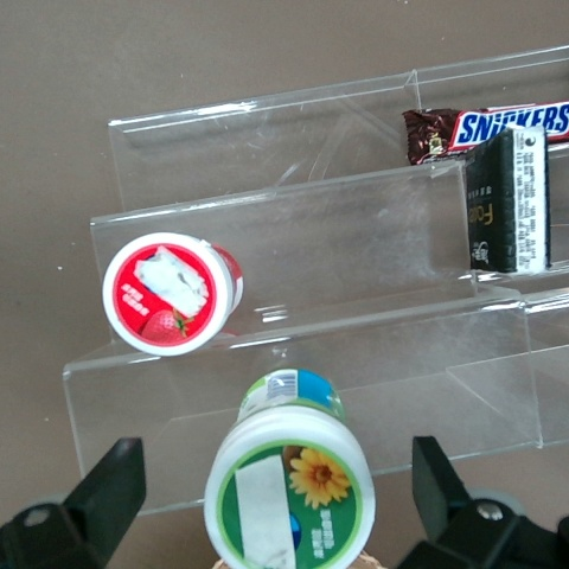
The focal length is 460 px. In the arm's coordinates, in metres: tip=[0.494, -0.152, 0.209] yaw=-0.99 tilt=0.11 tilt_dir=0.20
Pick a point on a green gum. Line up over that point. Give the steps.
Green gum: pixel (289, 486)
Going straight down, the gripper lands at: (280, 442)
Error right in the picture: about 0.003 m
Error up in the picture: about -0.008 m
Picture right, in the arm's axes = (cos(yaw), sin(yaw)) = (cos(-0.99), sin(-0.99)) = (0.549, -0.836)
Picture up, in the arm's axes = (-sin(yaw), cos(yaw)) = (0.836, 0.549)
Move = error right * picture right + error up * picture up = 0.003 * (0.549, -0.836) + (-0.008) * (0.836, 0.549) = (-0.005, -0.007) m
Target = tip + move = (0.494, -0.152) + (-0.005, -0.007) = (0.489, -0.159) m
Distance to move = sqrt((-0.005)^2 + (-0.007)^2) = 0.009 m
Already lined up (within 0.02 m)? 0.009 < 0.02, so yes
